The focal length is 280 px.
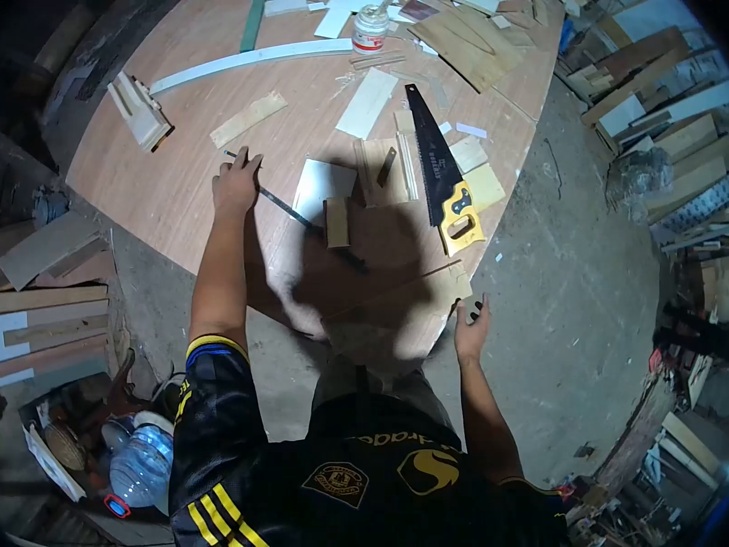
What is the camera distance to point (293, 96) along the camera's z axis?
1.761ft

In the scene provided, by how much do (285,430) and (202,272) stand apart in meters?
1.398

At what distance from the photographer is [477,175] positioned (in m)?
0.579

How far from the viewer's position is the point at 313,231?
57.5 cm

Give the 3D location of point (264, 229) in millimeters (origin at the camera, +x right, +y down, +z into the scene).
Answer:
(-214, -96, 569)

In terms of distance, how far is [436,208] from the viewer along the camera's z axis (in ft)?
1.917

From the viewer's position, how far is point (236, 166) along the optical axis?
0.477 m

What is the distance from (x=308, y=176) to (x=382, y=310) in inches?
12.97

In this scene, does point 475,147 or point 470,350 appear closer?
point 470,350

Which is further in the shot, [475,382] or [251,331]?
[251,331]

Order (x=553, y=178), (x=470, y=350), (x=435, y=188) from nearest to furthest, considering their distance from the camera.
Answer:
(x=470, y=350), (x=435, y=188), (x=553, y=178)

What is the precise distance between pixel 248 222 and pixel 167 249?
22.4 cm

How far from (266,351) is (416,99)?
1299 mm

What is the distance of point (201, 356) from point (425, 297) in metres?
0.477

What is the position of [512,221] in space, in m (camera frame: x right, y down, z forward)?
(0.846, -0.302, 1.431)

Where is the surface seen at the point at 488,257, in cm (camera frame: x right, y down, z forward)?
(70.6, -9.3, 148.5)

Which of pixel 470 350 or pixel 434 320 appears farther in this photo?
pixel 434 320

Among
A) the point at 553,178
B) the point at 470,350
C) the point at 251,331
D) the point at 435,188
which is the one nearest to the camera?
the point at 470,350

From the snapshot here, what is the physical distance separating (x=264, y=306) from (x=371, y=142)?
42.7 cm

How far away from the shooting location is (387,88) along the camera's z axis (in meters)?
0.551

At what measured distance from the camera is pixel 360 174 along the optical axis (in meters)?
0.567

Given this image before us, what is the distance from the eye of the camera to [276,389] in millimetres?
1393

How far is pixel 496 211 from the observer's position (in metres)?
0.624
